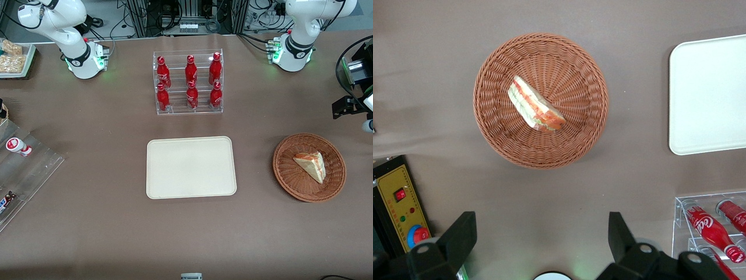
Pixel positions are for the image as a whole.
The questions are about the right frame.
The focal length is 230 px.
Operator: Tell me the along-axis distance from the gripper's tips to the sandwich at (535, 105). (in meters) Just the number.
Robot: 0.286
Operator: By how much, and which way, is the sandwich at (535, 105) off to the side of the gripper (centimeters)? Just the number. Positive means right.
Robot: -3.6
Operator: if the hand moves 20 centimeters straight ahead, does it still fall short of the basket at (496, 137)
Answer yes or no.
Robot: Yes.
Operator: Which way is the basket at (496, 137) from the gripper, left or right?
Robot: left
